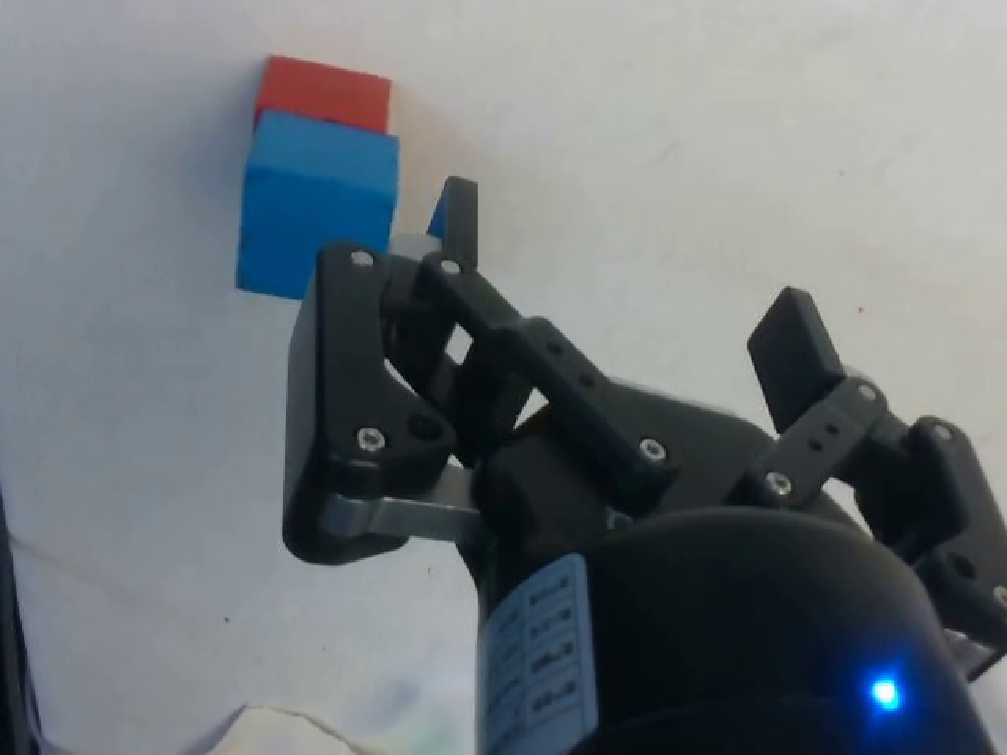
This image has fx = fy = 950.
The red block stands 4.5 cm high.
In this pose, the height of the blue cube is 9.9 cm.
